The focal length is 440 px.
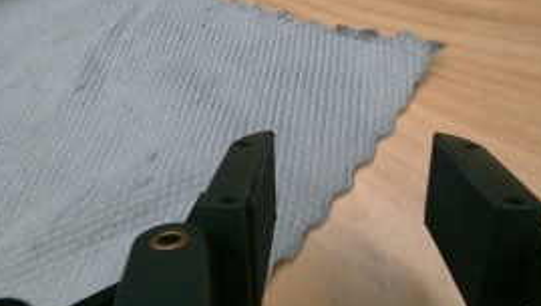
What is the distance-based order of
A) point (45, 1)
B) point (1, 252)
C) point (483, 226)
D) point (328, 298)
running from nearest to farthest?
1. point (483, 226)
2. point (328, 298)
3. point (1, 252)
4. point (45, 1)

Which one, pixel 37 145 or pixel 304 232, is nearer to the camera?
pixel 304 232

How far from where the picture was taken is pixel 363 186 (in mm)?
136

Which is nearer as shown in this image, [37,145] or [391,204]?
[391,204]

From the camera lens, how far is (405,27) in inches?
6.93

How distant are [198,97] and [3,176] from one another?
75 mm

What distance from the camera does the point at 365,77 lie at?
162mm

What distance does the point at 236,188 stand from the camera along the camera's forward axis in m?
0.080

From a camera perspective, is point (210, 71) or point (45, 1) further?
point (45, 1)

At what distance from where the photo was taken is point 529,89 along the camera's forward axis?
0.145 meters

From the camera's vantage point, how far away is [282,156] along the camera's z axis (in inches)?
5.86

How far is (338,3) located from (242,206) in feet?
0.478

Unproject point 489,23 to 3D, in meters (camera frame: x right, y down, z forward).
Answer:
(0.089, -0.053, 0.169)

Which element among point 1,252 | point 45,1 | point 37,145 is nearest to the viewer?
point 1,252

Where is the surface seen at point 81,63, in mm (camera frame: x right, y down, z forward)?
(-81, -39, 199)

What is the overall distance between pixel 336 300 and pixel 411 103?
75mm

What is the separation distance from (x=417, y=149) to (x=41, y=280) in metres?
0.123

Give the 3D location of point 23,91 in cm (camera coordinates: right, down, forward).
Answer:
(-10.3, -2.6, 19.5)

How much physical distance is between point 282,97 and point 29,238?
0.097 meters

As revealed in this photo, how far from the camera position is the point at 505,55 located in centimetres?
15.7

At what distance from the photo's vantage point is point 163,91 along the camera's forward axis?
17.9 centimetres

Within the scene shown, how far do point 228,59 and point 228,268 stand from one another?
122 mm

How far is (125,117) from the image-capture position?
174 millimetres
